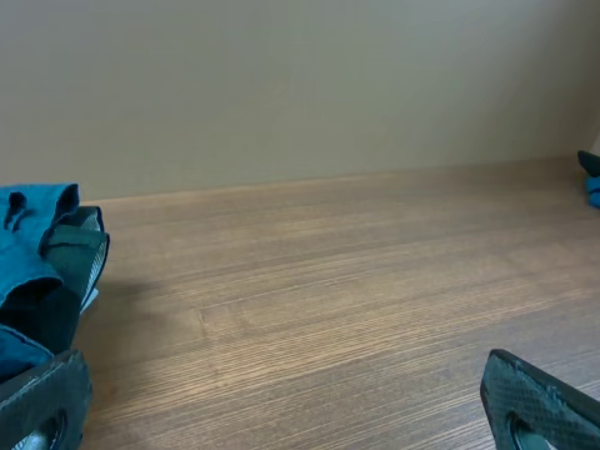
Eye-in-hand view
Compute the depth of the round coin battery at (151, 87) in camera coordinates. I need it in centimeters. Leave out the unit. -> not in view
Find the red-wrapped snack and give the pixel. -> red-wrapped snack not found
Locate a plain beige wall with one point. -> (289, 86)
